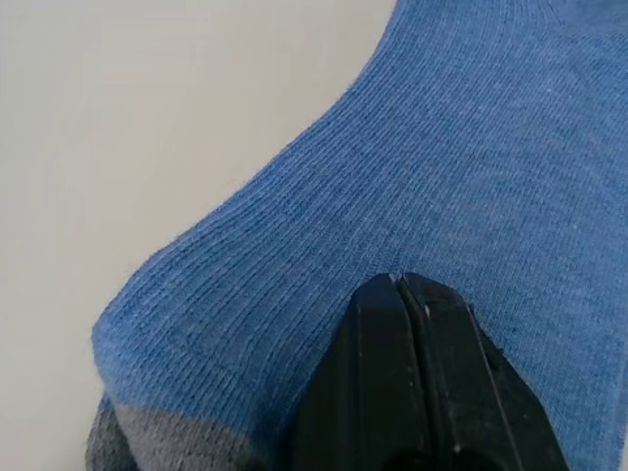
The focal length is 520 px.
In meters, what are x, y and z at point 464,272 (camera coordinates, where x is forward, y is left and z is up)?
(0.098, -0.029, -0.007)

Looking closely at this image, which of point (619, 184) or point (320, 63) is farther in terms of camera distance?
point (320, 63)

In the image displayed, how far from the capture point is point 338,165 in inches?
4.34

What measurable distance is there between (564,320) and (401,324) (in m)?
0.041

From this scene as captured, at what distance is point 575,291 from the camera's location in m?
0.095

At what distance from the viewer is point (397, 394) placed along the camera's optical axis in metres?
0.060

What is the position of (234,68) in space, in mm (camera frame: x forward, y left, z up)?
(142, 21, 45)

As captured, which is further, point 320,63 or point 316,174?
point 320,63

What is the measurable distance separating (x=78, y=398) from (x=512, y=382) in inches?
2.70

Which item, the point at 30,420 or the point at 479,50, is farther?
the point at 479,50

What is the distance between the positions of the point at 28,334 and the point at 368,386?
0.232ft

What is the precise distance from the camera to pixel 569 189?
107 mm

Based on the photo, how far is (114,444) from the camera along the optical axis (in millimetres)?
76

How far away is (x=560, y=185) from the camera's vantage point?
10.8 centimetres

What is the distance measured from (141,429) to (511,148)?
0.092 meters

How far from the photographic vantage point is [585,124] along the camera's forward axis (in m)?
0.117

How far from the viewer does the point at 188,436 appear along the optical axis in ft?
0.227

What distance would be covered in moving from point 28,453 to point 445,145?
0.324 feet

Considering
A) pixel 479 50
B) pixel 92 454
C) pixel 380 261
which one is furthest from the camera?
pixel 479 50

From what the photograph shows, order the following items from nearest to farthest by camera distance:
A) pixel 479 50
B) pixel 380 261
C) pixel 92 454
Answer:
pixel 92 454, pixel 380 261, pixel 479 50

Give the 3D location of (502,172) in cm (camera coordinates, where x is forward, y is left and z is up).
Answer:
(11.0, -4.1, 1.4)

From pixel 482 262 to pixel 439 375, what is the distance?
0.043 metres

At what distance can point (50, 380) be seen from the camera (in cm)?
9.1
